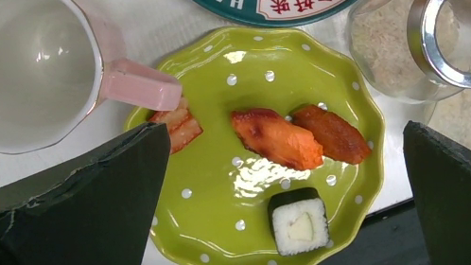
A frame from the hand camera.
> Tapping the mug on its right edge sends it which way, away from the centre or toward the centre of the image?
away from the centre
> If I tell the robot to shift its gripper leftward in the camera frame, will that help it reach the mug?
yes
